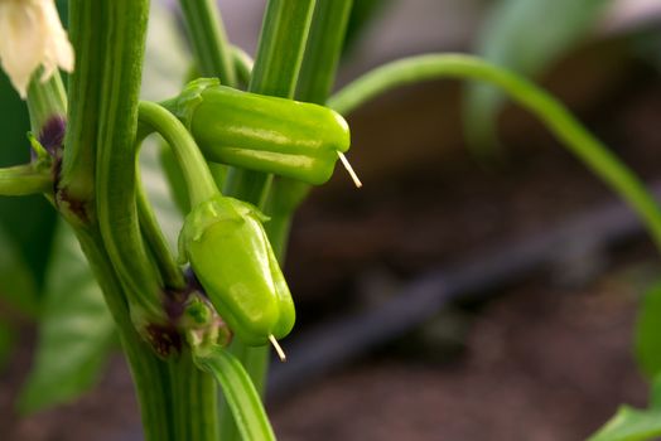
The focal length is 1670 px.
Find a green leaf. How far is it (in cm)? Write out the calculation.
Position in the image: (67, 330)
Edges: (57, 403), (72, 232)
Span in the image = sqrt((72 - 57)**2 + (403 - 232)**2) = 172 px
Real span ~ 5.8 cm
Depth = focal length * real span / span in the image = 1670 * 5.8 / 172 = 56.3 cm
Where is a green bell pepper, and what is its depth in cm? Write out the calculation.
Position in the image: (263, 130)
Edges: (163, 103), (345, 151)
Span in the image = sqrt((345 - 163)**2 + (151 - 103)**2) = 188 px
Real span ~ 3.8 cm
Depth = focal length * real span / span in the image = 1670 * 3.8 / 188 = 33.8 cm
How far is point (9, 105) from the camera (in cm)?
49.5
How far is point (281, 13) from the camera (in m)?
0.360
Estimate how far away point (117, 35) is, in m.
0.323
